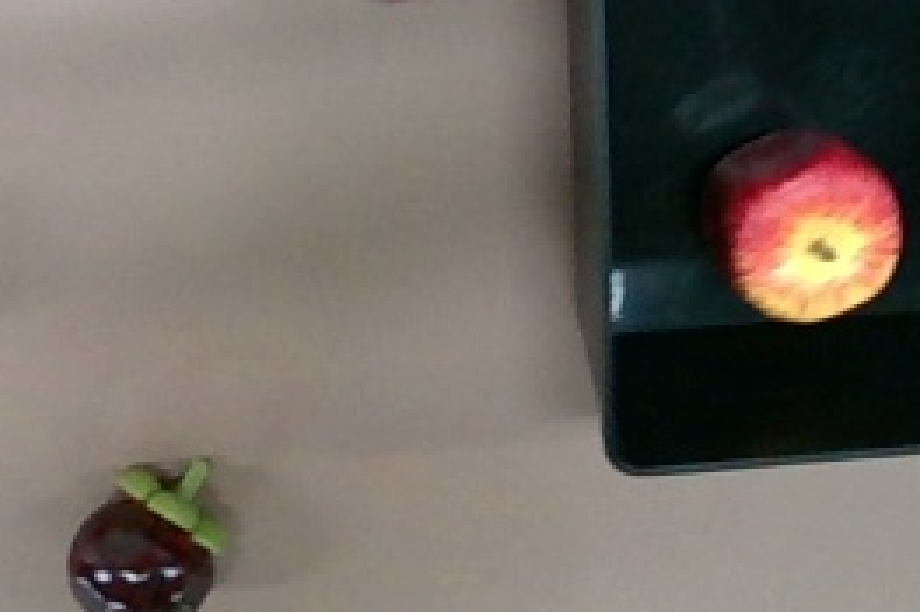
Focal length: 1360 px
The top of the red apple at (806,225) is 64 millimeters above the tabletop.
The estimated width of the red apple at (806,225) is 69 millimeters.
